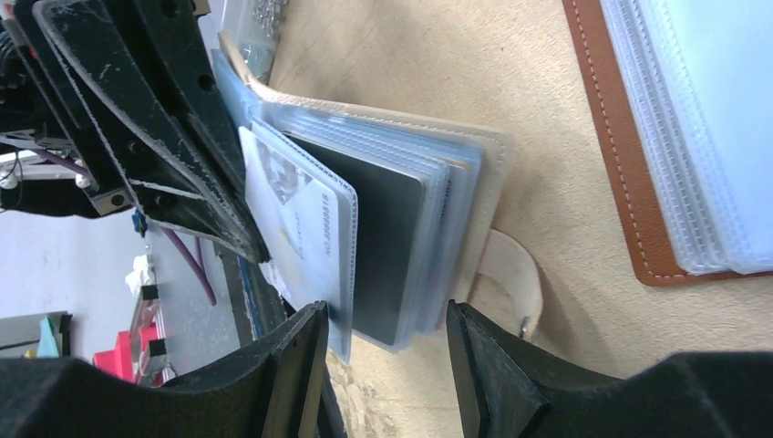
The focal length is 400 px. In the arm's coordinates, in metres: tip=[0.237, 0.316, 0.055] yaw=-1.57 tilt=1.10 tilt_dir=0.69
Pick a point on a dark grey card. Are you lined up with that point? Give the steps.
Dark grey card: at (390, 192)
Where the gripper would land if lowered vertically: (392, 320)
Offset right in the picture: about 0.023 m
Offset up in the picture: about 0.044 m
Picture right, in the arm's axes = (cos(yaw), sin(yaw)) = (cos(-1.57), sin(-1.57)) = (0.001, -1.000)
Picture up, in the arm's axes = (-sin(yaw), cos(yaw)) = (1.000, 0.001)
Move = offset right * picture right + offset up * picture up = 0.023 * (0.001, -1.000) + 0.044 * (1.000, 0.001) = (0.044, -0.023) m
Target = tip + move = (0.237, 0.316) + (0.044, -0.023) = (0.281, 0.293) m
Distance to move = sqrt(0.044^2 + (-0.023)^2) = 0.050 m
Lined up (within 0.02 m)? 0.050 >= 0.02, so no
